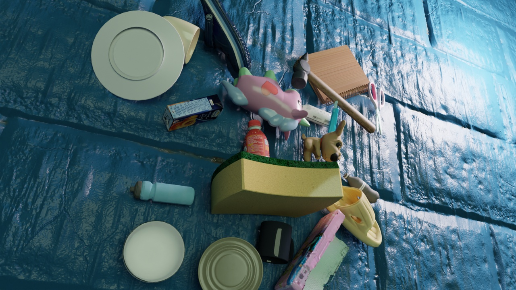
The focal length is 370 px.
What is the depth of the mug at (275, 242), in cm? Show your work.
Endpoints: (275, 220), (275, 263)
Physical size ~ 9.6 cm
Size in pixels = 263 - 220 = 43 px
Distance from the camera = focal length * physical size / size in pixels = 370 * 9.6 / 43 = 82.6 cm
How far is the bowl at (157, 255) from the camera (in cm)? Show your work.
Endpoints: (122, 251), (184, 251)
Physical size ~ 11.9 cm
Size in pixels = 184 - 122 = 62 px
Distance from the camera = focal length * physical size / size in pixels = 370 * 11.9 / 62 = 71.0 cm
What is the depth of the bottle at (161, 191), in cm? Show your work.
Endpoints: (129, 189), (194, 196)
Physical size ~ 13.7 cm
Size in pixels = sqrt((194 - 129)**2 + (196 - 189)**2) = 65 px
Distance from the camera = focal length * physical size / size in pixels = 370 * 13.7 / 65 = 78.0 cm
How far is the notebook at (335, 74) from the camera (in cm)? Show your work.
Endpoints: (310, 85), (362, 68)
Physical size ~ 16.6 cm
Size in pixels = sqrt((362 - 310)**2 + (85 - 68)**2) = 55 px
Distance from the camera = focal length * physical size / size in pixels = 370 * 16.6 / 55 = 111.7 cm
